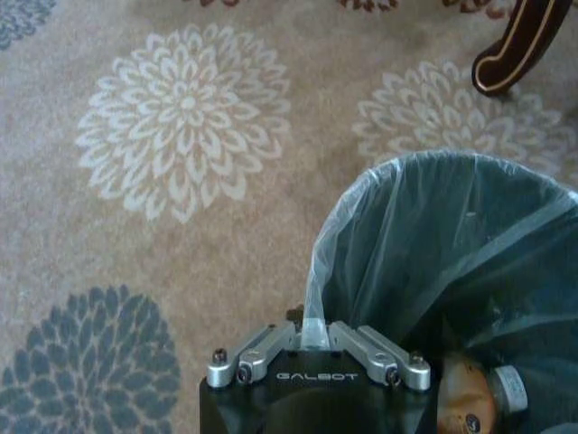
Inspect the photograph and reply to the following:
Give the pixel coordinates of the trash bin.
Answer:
(452, 245)

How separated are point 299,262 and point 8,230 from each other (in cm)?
48.3

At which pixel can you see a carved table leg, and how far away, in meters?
(519,45), 0.579 meters

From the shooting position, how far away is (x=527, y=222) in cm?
22.1

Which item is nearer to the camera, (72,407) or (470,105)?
(72,407)

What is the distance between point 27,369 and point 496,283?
1.850 feet

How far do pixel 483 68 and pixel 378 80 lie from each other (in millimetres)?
230

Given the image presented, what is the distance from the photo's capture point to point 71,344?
410 millimetres

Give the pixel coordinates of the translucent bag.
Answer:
[361, 235]

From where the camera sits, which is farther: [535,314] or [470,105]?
[470,105]

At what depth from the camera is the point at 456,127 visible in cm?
58.8

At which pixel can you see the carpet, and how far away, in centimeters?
(181, 117), 59.1 centimeters

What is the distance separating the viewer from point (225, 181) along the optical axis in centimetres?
52.6

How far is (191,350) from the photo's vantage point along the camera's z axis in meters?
0.408

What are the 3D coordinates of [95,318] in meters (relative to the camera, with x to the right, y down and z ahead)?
(-0.287, 0.108, 0.425)

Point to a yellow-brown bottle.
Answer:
(470, 397)

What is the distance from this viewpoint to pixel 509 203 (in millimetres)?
225

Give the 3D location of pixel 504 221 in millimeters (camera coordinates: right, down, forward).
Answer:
(167, 1, 230)

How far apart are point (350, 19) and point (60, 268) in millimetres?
726

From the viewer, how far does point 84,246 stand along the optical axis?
0.471m

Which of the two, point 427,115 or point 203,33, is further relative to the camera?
point 203,33

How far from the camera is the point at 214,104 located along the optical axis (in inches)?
23.88
